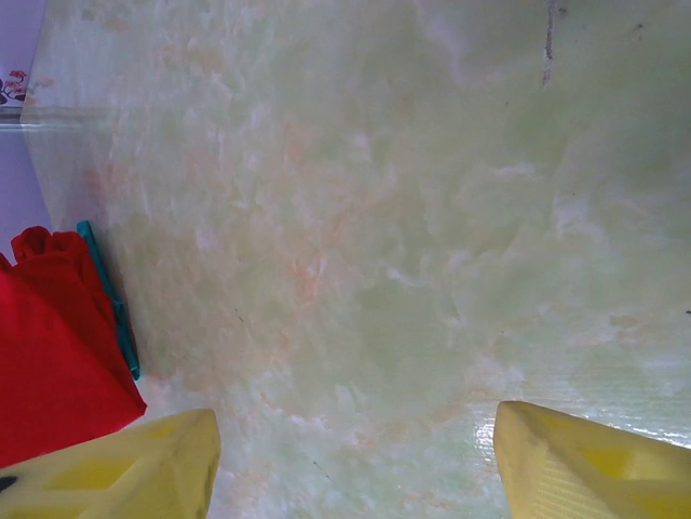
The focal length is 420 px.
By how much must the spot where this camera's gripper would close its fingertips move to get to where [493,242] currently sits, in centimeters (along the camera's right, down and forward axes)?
(5.3, -4.3, 6.6)

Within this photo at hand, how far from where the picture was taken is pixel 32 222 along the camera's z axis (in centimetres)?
70.0

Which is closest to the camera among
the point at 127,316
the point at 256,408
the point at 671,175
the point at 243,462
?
the point at 671,175

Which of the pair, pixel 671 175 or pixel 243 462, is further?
pixel 243 462

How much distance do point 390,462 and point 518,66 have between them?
0.197 m

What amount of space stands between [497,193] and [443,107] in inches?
1.54

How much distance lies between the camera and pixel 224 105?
0.854 ft

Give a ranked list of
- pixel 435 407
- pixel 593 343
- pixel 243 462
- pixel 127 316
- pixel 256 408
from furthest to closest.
pixel 127 316, pixel 243 462, pixel 256 408, pixel 435 407, pixel 593 343

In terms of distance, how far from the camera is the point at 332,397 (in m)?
0.249

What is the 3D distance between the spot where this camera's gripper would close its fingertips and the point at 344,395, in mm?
153

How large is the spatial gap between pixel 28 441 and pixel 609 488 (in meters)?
0.509

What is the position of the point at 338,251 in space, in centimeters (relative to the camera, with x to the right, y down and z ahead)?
(-0.5, -0.5, 21.8)

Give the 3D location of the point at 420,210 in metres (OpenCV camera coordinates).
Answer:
(0.030, -0.021, 0.178)

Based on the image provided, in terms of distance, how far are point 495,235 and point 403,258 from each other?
4.5 cm

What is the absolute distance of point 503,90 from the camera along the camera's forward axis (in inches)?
5.66

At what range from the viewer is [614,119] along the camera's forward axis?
124 millimetres

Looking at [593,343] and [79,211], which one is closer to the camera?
[593,343]

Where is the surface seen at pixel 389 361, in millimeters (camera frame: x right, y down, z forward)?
(20, 51, 210)

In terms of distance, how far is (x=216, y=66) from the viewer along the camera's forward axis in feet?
0.842

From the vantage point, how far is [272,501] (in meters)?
0.333

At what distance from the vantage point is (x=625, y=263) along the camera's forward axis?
130mm

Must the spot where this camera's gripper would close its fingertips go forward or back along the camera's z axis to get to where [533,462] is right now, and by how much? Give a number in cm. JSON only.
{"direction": "back", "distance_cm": 1.8}

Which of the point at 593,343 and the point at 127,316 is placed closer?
the point at 593,343

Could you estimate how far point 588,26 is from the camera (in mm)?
123

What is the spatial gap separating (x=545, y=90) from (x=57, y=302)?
478 millimetres

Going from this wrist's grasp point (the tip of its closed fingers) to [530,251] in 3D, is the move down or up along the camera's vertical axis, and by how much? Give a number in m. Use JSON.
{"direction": "up", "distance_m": 0.040}
